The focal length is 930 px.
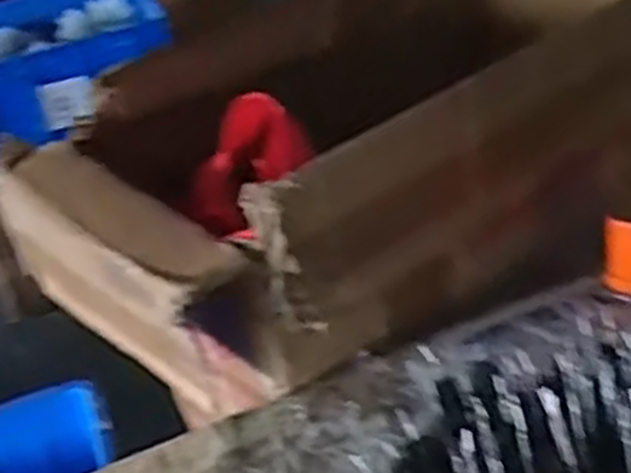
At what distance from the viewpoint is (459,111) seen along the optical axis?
2.017 ft

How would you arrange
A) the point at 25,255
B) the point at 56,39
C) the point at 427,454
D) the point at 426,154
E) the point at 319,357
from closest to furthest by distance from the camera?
the point at 427,454 → the point at 426,154 → the point at 319,357 → the point at 25,255 → the point at 56,39

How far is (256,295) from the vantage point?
0.623 metres

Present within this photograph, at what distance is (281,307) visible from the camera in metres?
0.617

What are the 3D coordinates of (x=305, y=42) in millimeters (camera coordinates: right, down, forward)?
(-9, -173, 828)

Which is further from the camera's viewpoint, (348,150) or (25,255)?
(25,255)

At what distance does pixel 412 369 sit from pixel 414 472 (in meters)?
0.130

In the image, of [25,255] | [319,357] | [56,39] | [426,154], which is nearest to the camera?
[426,154]

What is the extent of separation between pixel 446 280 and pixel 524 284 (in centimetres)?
10.7

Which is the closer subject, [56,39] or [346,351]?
[346,351]

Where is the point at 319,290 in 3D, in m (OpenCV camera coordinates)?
(0.003, 0.037, 0.639)

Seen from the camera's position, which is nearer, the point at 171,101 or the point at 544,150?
the point at 544,150

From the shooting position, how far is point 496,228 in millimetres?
714

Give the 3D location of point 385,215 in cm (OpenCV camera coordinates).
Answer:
(4.7, -1.4, 63.4)

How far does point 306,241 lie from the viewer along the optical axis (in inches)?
24.42

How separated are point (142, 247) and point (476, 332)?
27.2 centimetres

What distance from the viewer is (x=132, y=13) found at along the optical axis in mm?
2061

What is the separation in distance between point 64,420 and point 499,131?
67.1cm

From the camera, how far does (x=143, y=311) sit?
628mm

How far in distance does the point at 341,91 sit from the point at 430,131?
305 mm

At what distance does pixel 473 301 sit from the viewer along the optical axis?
74.9cm

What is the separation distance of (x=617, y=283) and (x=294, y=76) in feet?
1.124

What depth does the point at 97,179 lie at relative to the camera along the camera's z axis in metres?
0.699
